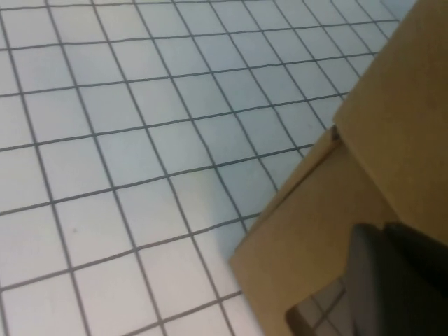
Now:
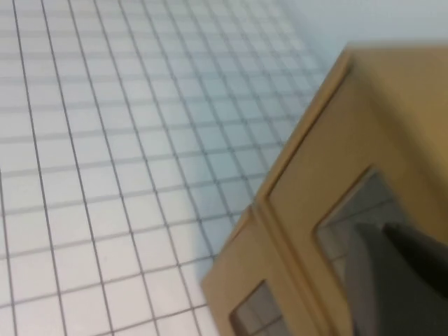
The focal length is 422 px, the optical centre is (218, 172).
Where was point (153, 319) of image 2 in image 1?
[159, 323]
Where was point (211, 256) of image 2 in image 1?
[239, 219]
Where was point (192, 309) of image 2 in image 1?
[220, 302]
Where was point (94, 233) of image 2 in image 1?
[54, 192]
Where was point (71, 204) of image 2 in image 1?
[14, 149]
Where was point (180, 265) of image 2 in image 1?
[193, 234]
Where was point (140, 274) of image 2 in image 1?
[132, 251]
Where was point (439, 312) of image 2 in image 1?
on the gripper
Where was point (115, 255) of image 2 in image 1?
[91, 224]
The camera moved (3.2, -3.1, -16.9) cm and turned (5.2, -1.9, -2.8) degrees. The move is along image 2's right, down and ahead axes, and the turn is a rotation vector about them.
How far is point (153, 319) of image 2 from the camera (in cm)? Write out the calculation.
Match in image 1: (159, 323)
Lens distortion: small
Corrected for the turn = (159, 323) rotated by (-5.2, 1.9, 2.8) degrees = (163, 364)
Shift in y = 364 − 319 = 45 px
Pixels from centre = 364 − 172 = 192 px
Depth = (focal length × move down − pixels from centre × move ahead) / shift = (422 × (-3.1) − 192 × (-16.9)) / 45 = (-1308.2 − (-3244.8)) / 45 = 1936.6 / 45 = 43.0 cm
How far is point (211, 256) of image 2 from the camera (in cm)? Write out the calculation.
Match in image 1: (239, 219)
Lens distortion: small
Corrected for the turn = (239, 219) rotated by (-5.2, 1.9, 2.8) degrees = (250, 260)
Shift in x = 250 − 211 = 39 px
Pixels from centre = 250 − 218 = 32 px
Depth = (focal length × move right − pixels from centre × move ahead) / shift = (422 × 3.2 − 32 × (-16.9)) / 39 = (1350.4 − (-540.8)) / 39 = 1891.2 / 39 = 48.5 cm
